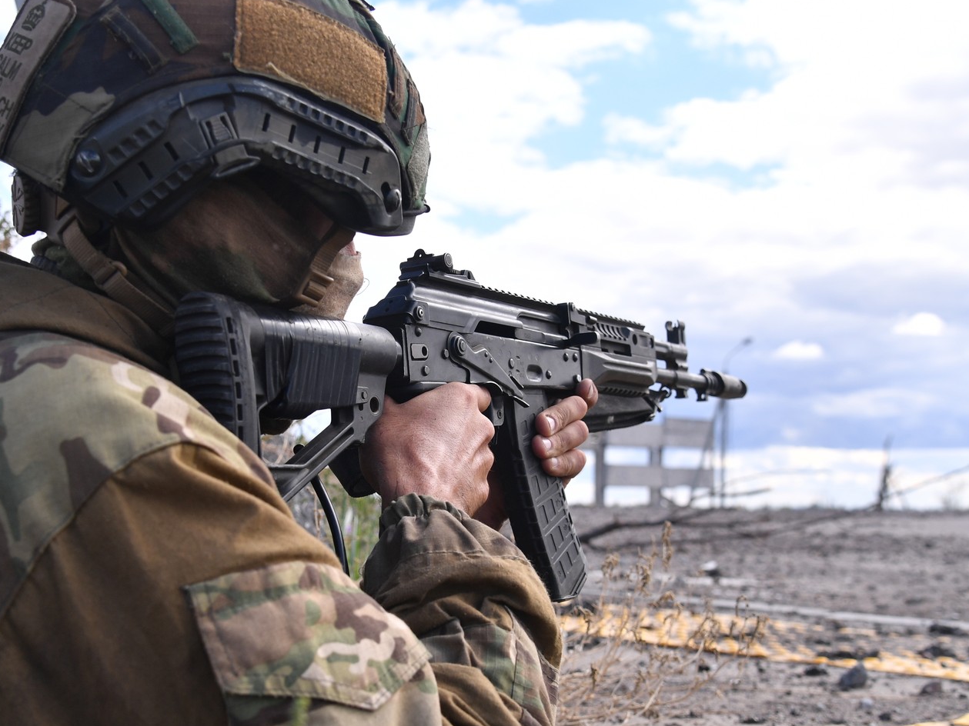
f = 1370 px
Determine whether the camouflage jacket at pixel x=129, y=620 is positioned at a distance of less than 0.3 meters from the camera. no
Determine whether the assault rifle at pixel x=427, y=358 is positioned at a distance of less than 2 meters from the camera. yes
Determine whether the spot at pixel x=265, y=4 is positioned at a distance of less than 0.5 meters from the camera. no
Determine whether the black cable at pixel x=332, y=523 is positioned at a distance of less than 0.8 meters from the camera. no
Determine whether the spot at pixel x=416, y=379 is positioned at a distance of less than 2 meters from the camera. yes
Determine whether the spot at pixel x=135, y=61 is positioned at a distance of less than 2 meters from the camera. yes
